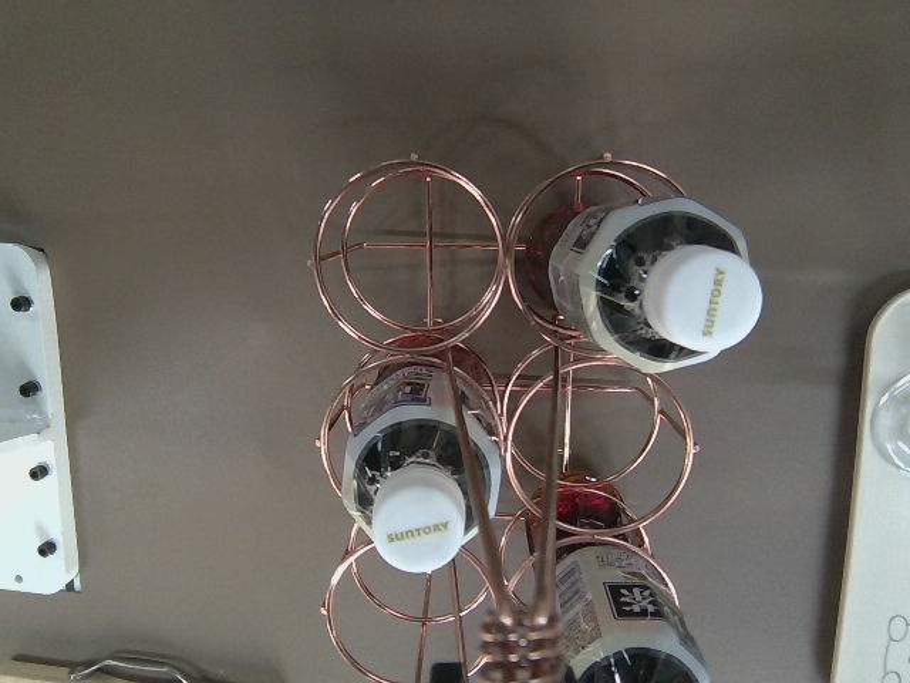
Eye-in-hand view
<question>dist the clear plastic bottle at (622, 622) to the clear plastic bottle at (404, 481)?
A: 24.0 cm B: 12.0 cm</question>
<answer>B</answer>
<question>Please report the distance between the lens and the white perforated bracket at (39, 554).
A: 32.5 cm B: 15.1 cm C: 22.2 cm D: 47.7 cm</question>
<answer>D</answer>
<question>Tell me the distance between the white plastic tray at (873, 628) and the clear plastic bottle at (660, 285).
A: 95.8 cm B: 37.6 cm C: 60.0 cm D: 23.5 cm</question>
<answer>B</answer>
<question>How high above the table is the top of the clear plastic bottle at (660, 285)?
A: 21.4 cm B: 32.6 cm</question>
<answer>A</answer>
